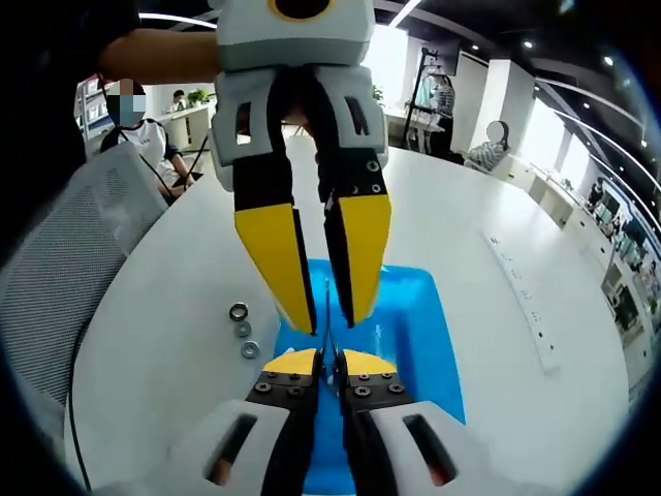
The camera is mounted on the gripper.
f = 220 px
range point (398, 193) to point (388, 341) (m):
0.307
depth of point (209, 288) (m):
0.203
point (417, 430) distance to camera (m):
0.046
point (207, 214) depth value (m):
0.298
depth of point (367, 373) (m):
0.084
